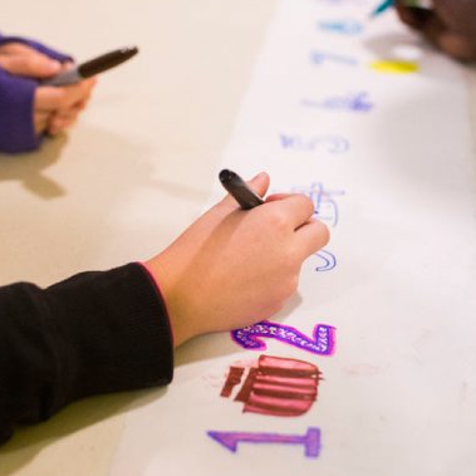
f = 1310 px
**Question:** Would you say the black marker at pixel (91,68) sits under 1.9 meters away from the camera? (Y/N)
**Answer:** Y

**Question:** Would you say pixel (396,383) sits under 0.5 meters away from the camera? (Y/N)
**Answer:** N

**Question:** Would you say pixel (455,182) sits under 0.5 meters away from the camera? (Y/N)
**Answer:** N

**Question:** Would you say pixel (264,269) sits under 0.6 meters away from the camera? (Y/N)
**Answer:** N

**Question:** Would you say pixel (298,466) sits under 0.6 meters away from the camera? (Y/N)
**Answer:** N

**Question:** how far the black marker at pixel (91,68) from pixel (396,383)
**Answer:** 43.0 centimeters

